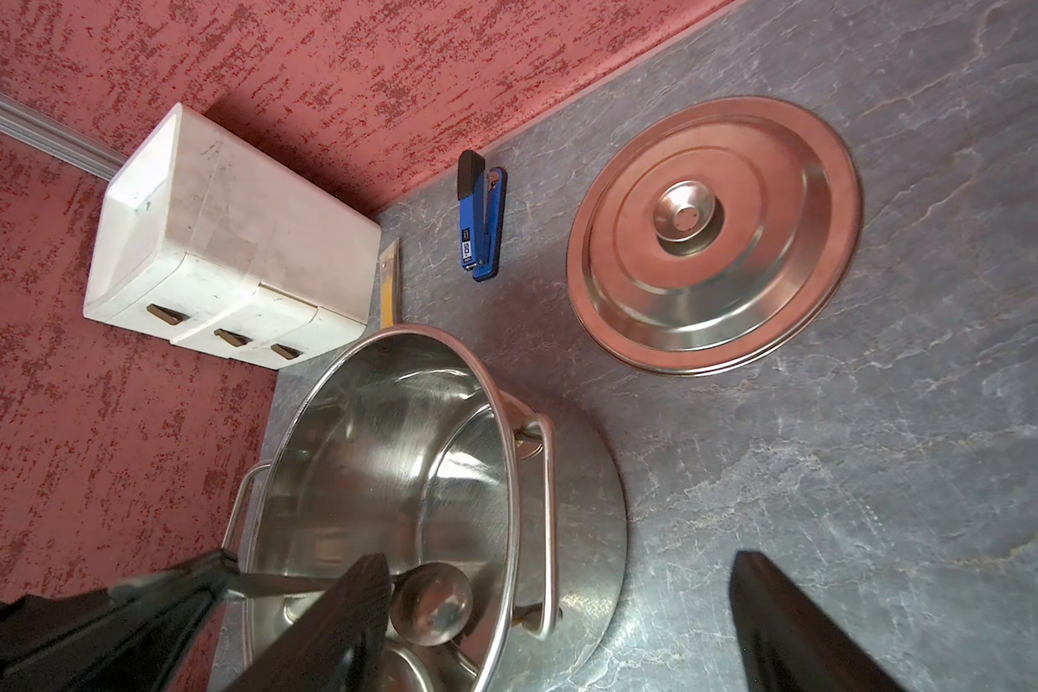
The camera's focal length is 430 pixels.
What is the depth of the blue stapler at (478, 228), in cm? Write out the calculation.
Actual span ≈ 14.8 cm
Edges: (476, 280), (483, 157)
Apparent span = √((483 − 476)² + (280 − 157)²) = 123 px
Distance = focal length × actual span / apparent span = 430 × 14.8 / 123 = 51.7 cm
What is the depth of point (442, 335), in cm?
29.6
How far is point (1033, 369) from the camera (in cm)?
25.7
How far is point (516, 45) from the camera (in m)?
0.530
